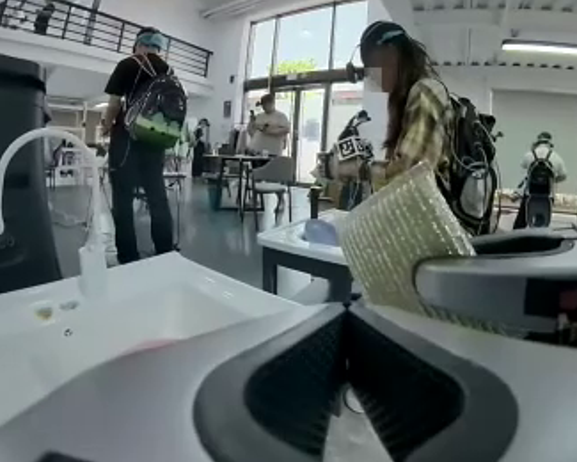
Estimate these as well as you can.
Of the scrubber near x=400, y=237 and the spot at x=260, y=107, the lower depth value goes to the scrubber near x=400, y=237.
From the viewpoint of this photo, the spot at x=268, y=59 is 5.7 m away.
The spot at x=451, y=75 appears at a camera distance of 3.4 m.
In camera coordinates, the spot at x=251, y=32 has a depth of 5.8 m.
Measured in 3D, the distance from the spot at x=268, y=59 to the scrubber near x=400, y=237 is 7.0 m.
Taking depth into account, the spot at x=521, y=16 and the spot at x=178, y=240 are 4.3 m apart.
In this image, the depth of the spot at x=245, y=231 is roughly 3.0 m.
